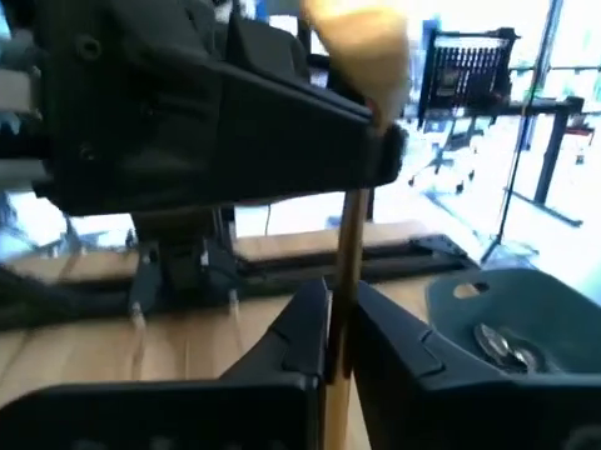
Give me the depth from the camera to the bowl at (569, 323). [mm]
About 388 millimeters from the camera.
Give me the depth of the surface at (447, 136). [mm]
About 3406 millimeters from the camera.
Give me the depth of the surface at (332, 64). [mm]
About 83 millimeters from the camera.
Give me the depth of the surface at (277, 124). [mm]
About 82 millimeters from the camera.
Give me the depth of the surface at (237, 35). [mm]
About 114 millimeters from the camera.
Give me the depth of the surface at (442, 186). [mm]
About 3503 millimeters from the camera.
